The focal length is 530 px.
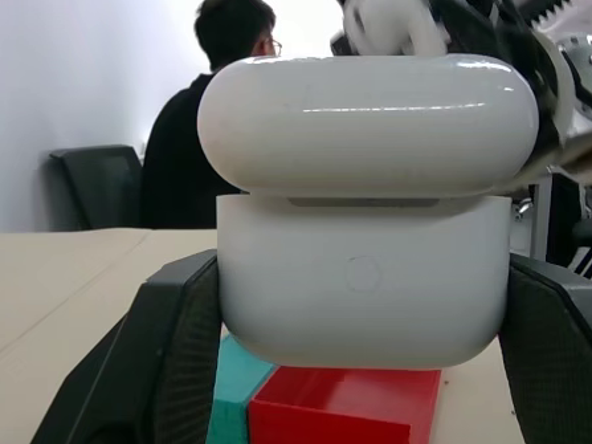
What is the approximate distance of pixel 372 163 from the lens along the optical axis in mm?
79

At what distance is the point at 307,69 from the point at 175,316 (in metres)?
0.04

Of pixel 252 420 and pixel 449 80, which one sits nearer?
pixel 449 80

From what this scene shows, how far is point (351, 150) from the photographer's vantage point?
0.08 m

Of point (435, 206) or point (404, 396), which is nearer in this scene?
point (435, 206)

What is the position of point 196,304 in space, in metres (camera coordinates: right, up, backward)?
(-0.015, -0.013, -0.081)

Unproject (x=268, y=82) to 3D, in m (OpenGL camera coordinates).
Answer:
(-0.004, 0.021, -0.080)

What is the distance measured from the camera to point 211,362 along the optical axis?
8.6 cm

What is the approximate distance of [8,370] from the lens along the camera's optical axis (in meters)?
0.37

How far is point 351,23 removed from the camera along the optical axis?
194 mm

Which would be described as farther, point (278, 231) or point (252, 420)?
point (252, 420)

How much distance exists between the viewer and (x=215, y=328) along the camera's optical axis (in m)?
0.09

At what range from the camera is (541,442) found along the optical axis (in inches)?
2.91

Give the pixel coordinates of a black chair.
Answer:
(98, 186)

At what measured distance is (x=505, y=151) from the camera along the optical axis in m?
0.08

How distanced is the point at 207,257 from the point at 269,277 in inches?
0.54

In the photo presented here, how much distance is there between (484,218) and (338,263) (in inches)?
0.98
